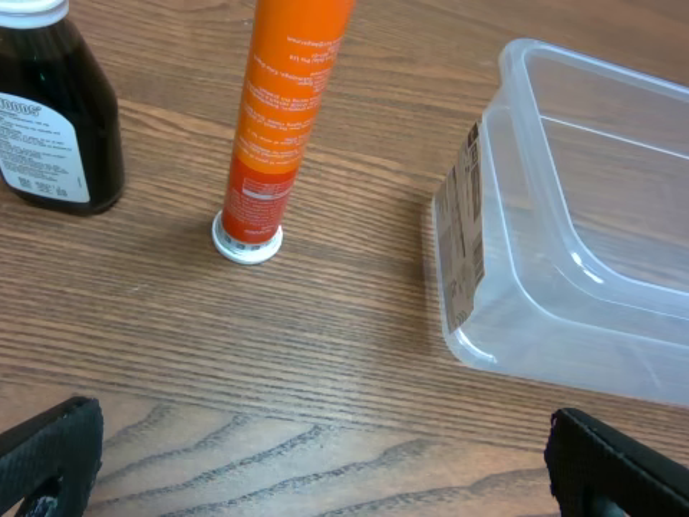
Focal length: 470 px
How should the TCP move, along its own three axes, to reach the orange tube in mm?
left by 6, up by 73, forward by 73
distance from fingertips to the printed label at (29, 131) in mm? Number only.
154
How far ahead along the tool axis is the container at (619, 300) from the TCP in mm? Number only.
54
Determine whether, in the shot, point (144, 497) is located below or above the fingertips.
below
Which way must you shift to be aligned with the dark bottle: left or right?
left
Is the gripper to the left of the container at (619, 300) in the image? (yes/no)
yes
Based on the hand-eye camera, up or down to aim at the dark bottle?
up
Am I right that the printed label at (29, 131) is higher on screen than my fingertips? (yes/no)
yes
